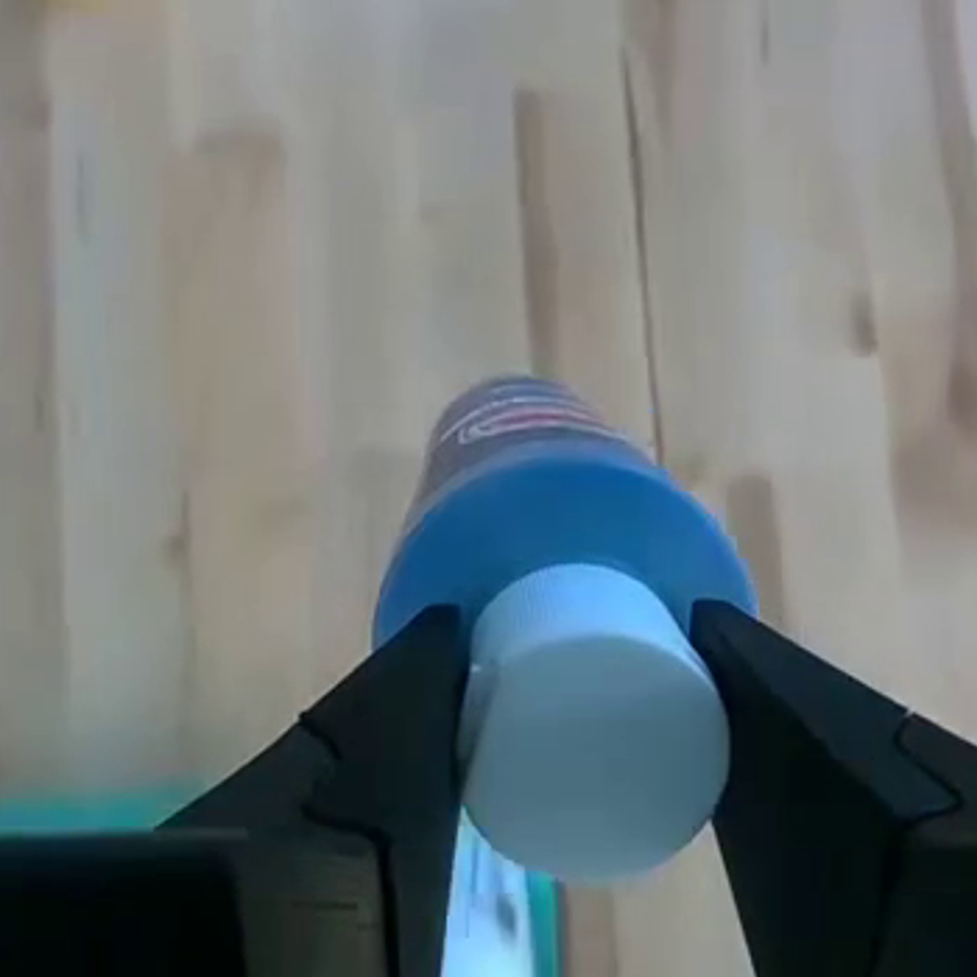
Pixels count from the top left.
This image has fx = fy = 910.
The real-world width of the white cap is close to 1.0 inches.
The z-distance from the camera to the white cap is 3.5 inches.
